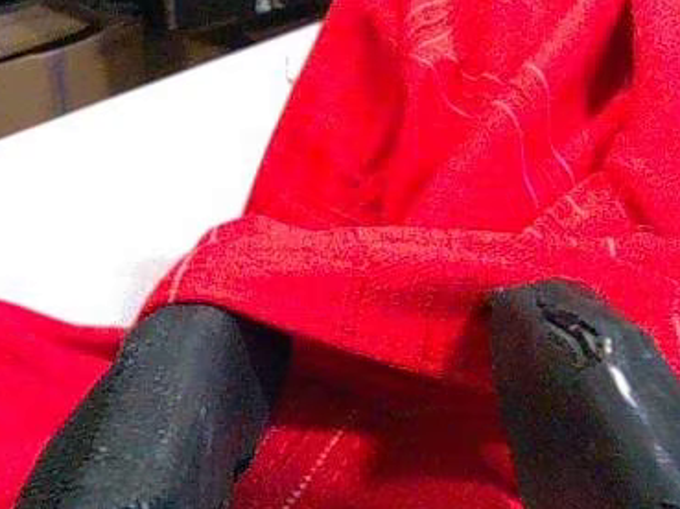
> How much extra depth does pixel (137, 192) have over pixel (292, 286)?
443mm
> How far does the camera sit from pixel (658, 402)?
68mm
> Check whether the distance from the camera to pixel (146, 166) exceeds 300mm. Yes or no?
Yes
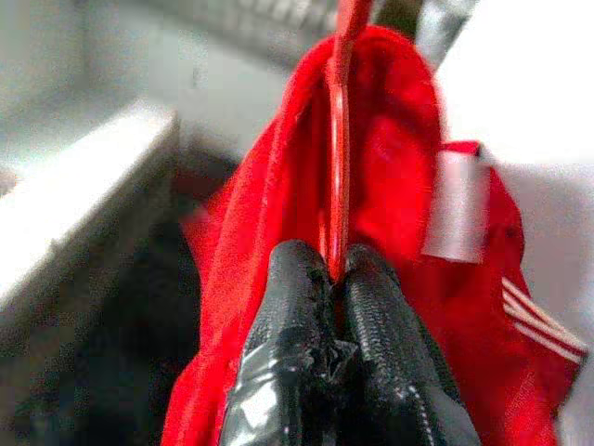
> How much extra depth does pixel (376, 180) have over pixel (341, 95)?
24mm
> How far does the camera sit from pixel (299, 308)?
64mm
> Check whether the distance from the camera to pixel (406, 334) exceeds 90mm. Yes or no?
No
